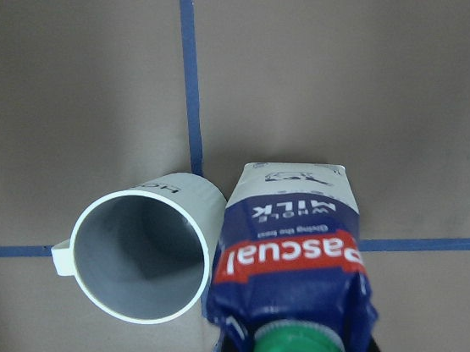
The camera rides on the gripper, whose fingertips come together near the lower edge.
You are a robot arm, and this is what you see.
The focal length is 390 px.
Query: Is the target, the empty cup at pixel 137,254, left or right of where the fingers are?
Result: left
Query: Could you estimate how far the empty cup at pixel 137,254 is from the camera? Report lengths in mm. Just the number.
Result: 299
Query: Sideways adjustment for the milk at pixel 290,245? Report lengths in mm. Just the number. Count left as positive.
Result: 3
